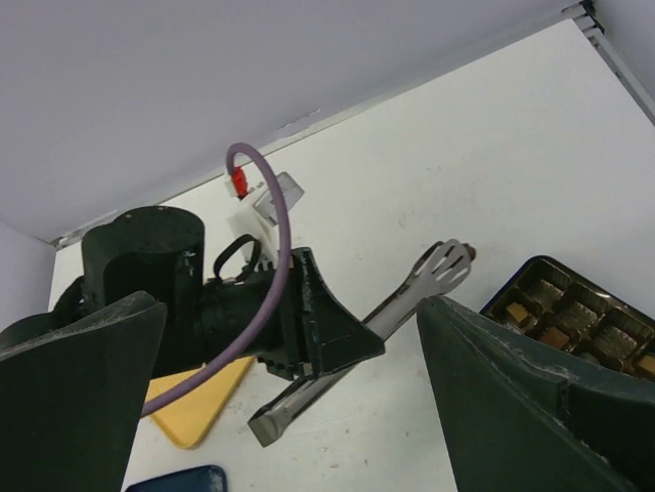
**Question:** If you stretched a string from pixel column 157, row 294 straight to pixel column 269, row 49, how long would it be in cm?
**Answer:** 55.7

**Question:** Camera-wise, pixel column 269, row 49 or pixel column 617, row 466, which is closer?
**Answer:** pixel column 617, row 466

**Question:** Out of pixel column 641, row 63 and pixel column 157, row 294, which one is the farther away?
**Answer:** pixel column 641, row 63

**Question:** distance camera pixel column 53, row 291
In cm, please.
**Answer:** 93.2

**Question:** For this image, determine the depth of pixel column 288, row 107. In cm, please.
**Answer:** 81.3

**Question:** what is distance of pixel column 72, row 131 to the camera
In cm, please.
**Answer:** 75.9

